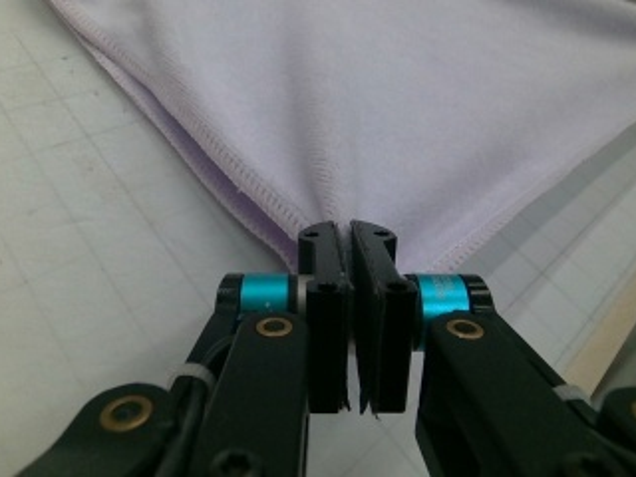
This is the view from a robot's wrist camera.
Who's closer to the camera, point [334, 344] or point [372, 76]?
point [334, 344]
Does point [545, 231] lie beyond 40 cm of the camera? Return a boolean.
False
Could you estimate how far point [581, 96] is from the camera? (in centimetres) Round it.
26
I want to know how far point [589, 384] is from the camera. (in centimetres) Round it.
15
Could you work out the distance between point [545, 231] and point [581, 96]? (in centimetres) Round it.
11
Are the camera and point [324, 134] less than 30 cm apart? Return a boolean.
True
